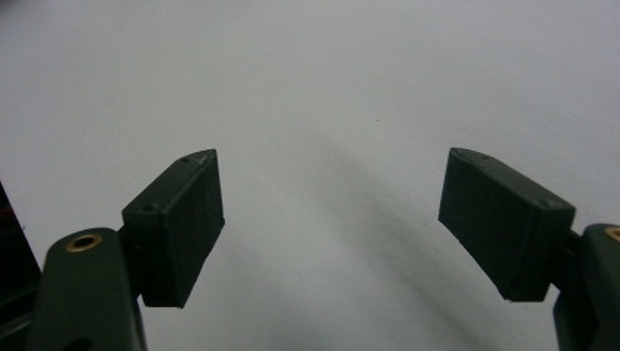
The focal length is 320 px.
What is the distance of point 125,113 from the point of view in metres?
0.21

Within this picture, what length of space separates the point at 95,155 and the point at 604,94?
0.28m

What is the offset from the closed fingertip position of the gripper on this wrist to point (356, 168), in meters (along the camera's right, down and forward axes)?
(0.014, -0.010, 0.045)

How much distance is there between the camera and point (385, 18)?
19.4 cm

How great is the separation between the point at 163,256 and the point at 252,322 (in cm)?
8.3

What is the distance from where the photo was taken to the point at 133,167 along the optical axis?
0.19 metres

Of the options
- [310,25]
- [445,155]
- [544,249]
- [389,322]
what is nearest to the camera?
[544,249]

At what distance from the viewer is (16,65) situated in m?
0.27

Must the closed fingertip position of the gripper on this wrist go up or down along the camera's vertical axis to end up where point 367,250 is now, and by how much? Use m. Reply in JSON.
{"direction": "down", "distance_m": 0.027}

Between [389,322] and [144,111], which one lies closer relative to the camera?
[389,322]

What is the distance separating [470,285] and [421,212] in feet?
0.11

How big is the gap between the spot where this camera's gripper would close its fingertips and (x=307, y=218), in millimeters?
44

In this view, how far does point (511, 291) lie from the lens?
75mm

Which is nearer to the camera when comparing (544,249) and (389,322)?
(544,249)

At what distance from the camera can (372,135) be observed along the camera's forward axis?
0.16 metres

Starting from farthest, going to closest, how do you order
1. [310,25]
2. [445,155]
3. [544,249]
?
1. [310,25]
2. [445,155]
3. [544,249]

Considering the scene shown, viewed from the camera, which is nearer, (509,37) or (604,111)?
(604,111)

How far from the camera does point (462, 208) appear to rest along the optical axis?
0.09 m

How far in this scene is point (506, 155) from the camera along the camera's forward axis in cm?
14.2

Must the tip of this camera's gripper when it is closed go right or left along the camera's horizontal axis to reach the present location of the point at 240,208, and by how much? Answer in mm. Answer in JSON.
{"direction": "left", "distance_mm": 44}

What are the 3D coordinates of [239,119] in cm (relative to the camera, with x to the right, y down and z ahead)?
(-4.2, -3.3, 18.9)

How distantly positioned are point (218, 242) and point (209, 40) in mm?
147

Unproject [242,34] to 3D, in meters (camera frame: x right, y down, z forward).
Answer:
(-0.047, -0.098, 0.220)

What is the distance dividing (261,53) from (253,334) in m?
0.16

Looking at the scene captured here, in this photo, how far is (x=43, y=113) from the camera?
0.24 m

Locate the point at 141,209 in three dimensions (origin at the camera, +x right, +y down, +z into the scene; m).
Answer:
(-0.037, 0.008, 0.070)

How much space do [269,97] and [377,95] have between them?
6.4 cm
